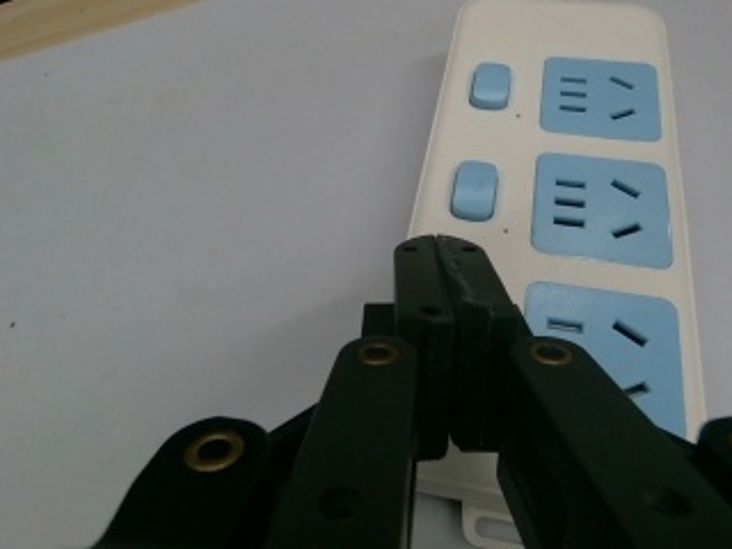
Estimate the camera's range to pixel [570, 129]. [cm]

The camera is 14.0 cm from pixel [570, 129].

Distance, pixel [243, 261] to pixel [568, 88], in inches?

Close to 4.6 in.

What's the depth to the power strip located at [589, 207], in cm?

12.6 cm, roughly.

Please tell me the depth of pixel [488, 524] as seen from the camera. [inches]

It's 3.8 in away.

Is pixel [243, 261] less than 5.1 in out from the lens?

nope

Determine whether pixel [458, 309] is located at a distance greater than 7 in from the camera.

nope

